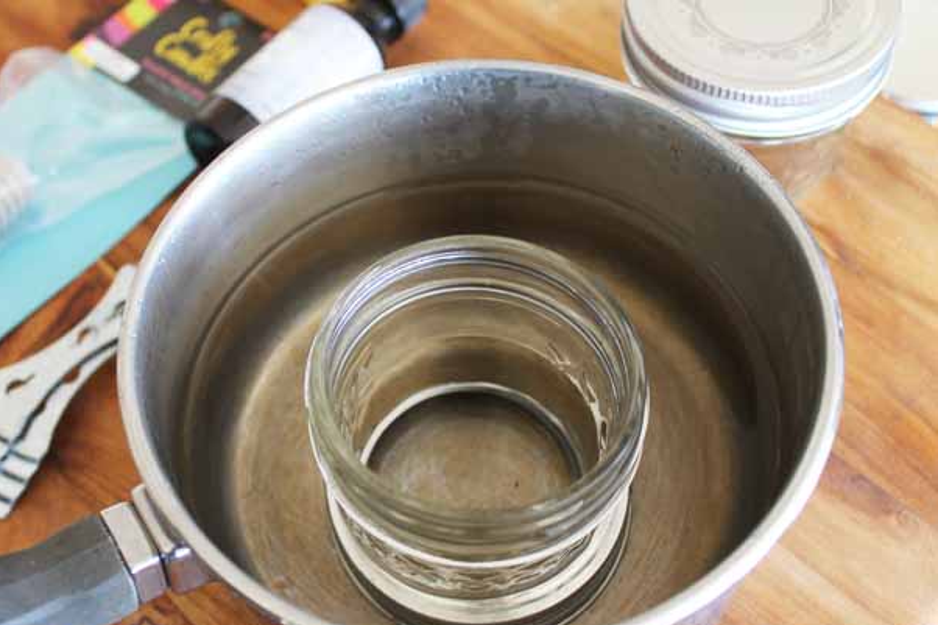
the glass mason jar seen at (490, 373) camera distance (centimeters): 44.9
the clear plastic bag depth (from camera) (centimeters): 49.7
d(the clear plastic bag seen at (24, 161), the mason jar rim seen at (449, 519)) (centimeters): 19.5
